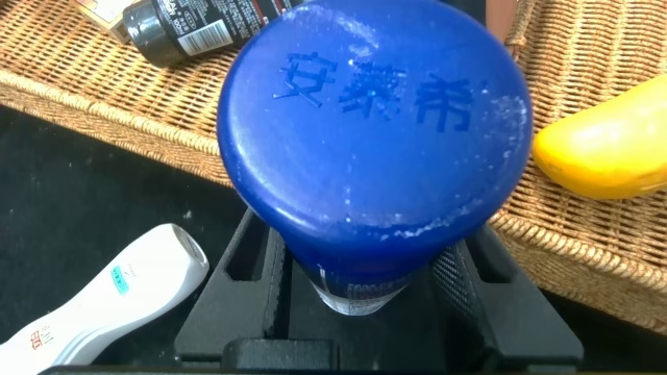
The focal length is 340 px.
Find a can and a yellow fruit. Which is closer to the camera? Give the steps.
Can: pixel (370, 135), depth ≈ 5.7 cm
Yellow fruit: pixel (610, 146), depth ≈ 17.3 cm
Depths: 5.7 < 17.3
Closer: can
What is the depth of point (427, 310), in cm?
19.4
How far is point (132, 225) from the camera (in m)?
0.243
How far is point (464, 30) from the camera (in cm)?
6.5
